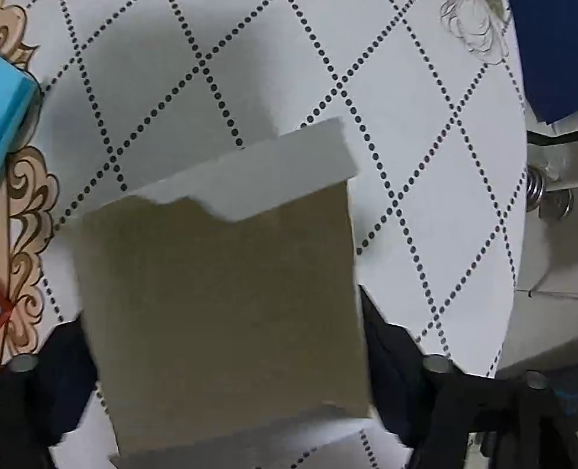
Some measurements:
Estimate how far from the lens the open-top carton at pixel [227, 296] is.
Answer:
About 86mm
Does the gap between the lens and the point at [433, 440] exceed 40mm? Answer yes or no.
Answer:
Yes
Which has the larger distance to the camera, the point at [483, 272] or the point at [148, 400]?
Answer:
The point at [483, 272]
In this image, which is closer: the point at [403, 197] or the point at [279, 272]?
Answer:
The point at [279, 272]
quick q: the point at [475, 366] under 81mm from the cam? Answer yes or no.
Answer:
No
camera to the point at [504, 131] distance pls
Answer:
About 187mm
